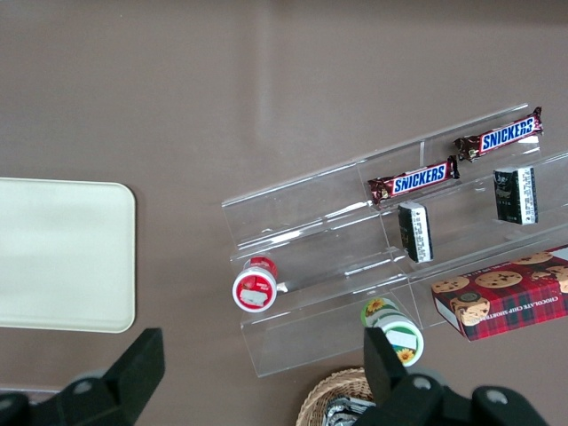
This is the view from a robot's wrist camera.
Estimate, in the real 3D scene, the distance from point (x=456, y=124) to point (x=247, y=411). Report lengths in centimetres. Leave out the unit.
60.3
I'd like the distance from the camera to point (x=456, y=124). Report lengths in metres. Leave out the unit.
0.568
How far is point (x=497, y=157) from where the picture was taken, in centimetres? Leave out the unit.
55.4
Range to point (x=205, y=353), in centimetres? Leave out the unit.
61.5
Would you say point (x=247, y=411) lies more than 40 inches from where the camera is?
no
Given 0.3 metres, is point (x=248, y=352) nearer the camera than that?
no
